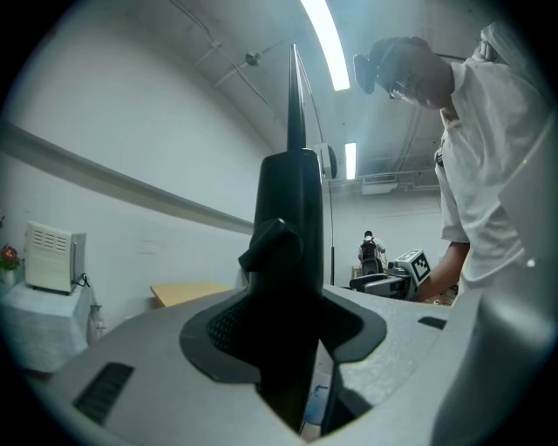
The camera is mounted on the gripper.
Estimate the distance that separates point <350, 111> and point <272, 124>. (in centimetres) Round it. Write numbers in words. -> one hundred forty-five centimetres
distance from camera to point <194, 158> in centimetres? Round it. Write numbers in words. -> one hundred sixteen centimetres
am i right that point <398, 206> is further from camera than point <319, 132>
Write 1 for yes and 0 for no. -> 1
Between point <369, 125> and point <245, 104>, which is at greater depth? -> point <369, 125>
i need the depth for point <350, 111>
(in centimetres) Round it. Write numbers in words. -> one hundred eighty centimetres
